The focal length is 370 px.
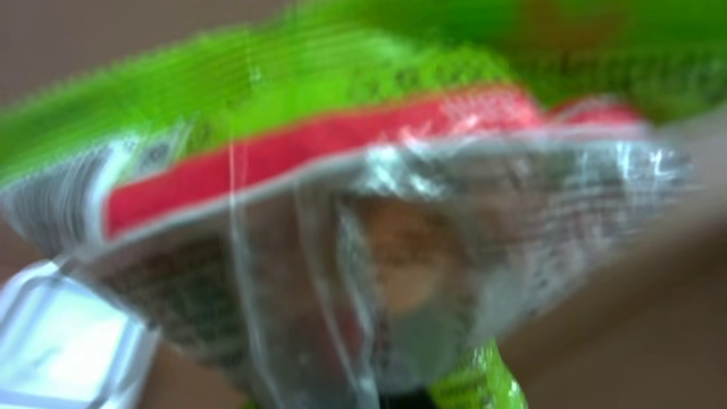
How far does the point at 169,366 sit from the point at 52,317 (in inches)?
6.19

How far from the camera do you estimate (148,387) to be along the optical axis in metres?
0.34

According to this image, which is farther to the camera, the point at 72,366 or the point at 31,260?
the point at 31,260

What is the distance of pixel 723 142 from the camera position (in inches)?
18.53

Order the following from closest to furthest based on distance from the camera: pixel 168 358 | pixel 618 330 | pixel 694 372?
pixel 168 358 < pixel 694 372 < pixel 618 330

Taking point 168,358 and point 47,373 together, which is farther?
point 168,358

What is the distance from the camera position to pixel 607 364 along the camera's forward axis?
664 mm

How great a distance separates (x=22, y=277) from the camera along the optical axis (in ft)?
0.81

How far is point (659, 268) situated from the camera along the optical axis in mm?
614

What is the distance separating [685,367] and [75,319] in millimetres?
831

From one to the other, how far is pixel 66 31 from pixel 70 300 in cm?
18.1

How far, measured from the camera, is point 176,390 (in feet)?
1.19

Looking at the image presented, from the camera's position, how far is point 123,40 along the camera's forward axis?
0.23 metres

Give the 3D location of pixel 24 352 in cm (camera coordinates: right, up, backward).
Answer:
(-21.0, -9.3, -22.8)

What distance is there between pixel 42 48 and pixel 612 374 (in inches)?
34.40

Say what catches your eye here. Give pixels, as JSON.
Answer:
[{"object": "packet", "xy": [375, 170]}]

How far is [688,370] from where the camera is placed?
59.4cm

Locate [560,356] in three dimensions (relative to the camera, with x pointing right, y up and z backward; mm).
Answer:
(376, -287, -685)
